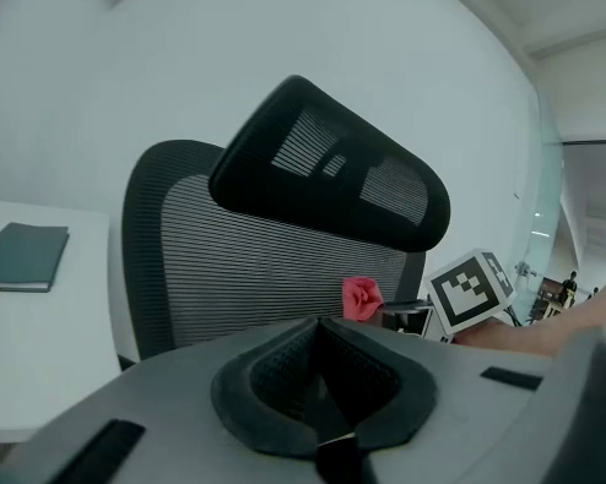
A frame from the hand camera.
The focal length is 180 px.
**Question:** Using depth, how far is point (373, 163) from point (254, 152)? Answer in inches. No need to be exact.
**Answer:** 7 in

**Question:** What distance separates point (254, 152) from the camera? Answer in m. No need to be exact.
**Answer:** 0.14 m

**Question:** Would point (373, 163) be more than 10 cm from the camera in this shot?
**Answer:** yes

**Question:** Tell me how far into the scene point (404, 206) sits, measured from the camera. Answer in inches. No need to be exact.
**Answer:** 11 in

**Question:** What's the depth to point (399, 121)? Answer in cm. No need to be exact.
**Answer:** 47 cm

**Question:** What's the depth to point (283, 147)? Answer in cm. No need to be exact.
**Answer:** 16 cm

